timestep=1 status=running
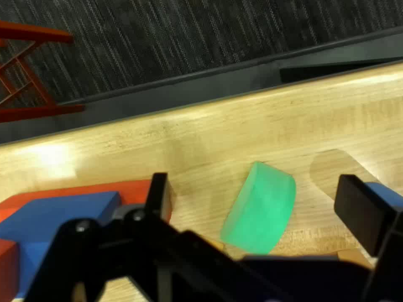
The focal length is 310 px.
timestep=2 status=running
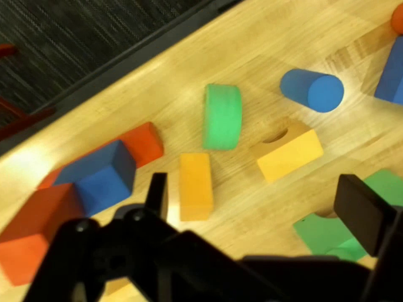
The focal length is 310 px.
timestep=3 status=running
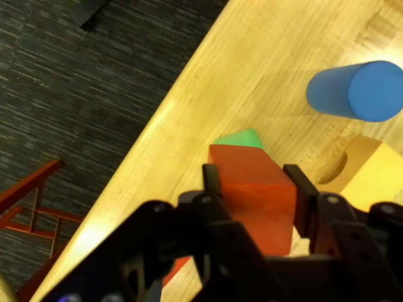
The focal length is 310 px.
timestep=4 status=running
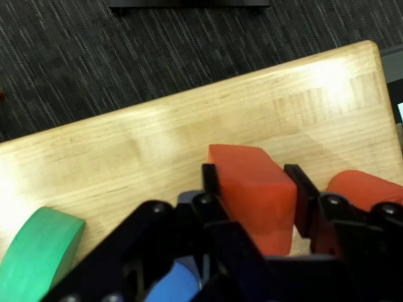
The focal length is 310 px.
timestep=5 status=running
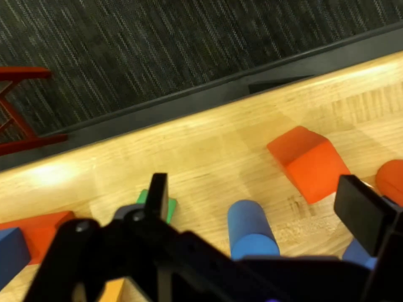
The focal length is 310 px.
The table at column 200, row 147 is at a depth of 11.8 inches.
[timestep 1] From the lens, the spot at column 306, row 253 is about 11.6 inches away.
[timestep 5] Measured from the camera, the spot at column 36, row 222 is 11.9 inches away.
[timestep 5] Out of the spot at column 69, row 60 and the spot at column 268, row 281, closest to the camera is the spot at column 268, row 281.
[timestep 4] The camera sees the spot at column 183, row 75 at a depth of 45.3 inches.
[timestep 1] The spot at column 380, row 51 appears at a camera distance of 43.9 inches.
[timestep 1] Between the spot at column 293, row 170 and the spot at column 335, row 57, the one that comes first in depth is the spot at column 293, row 170.
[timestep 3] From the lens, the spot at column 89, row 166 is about 48.5 inches away.
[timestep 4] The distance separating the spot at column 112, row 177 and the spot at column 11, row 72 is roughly 44.5 inches.
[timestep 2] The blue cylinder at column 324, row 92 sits 11.9 inches from the camera.
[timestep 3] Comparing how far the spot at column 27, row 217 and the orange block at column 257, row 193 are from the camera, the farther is the spot at column 27, row 217.
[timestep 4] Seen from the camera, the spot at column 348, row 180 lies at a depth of 9.0 inches.
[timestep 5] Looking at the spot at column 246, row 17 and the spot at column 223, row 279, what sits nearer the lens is the spot at column 223, row 279.
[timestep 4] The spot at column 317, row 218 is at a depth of 5.0 inches.
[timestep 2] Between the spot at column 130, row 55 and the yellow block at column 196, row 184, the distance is 38.7 inches.
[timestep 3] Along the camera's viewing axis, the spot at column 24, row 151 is 47.9 inches out.
